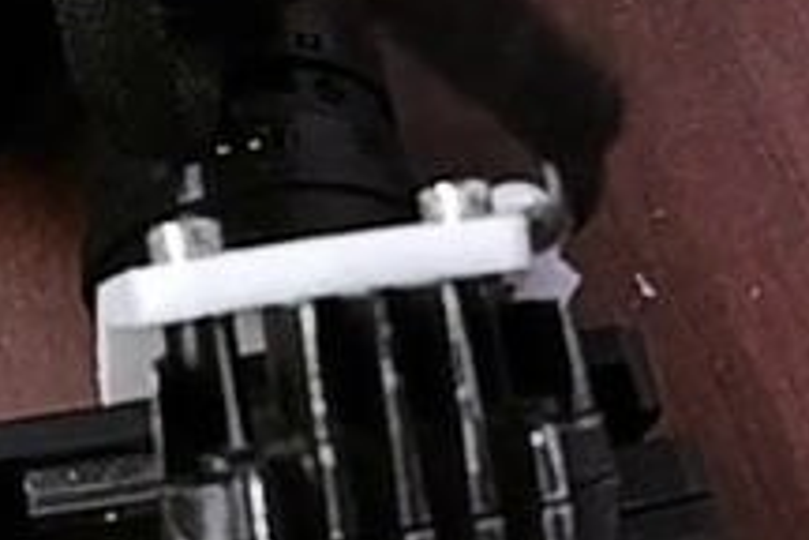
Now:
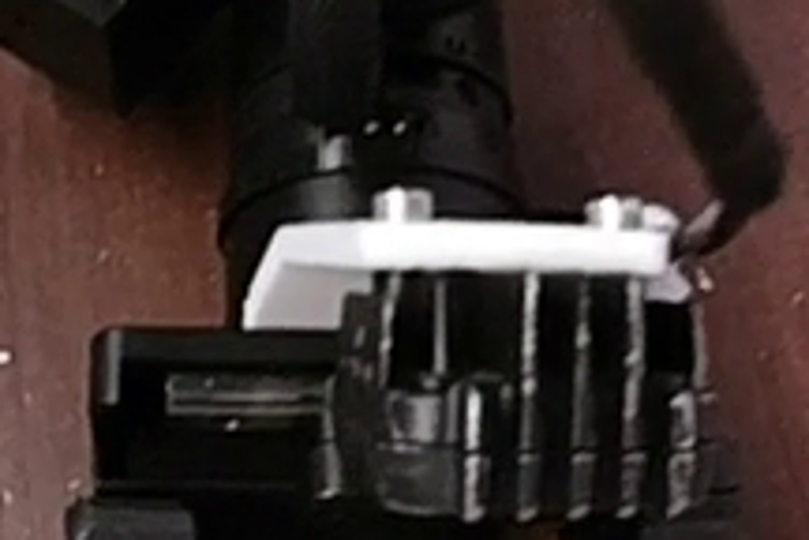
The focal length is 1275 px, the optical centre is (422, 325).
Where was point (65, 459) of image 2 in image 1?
out of view
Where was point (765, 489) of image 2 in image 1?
[737, 516]
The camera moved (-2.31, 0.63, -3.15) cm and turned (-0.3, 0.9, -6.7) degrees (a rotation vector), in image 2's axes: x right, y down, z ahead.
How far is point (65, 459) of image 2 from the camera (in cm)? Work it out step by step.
Same point in image 1: out of view, so can't triangulate
Estimated depth ≈ 26.3 cm
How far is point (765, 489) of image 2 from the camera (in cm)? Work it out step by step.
Same point in image 1: (737, 516)
Lens distortion: too large to triangulate
Estimated depth ≈ 27.1 cm
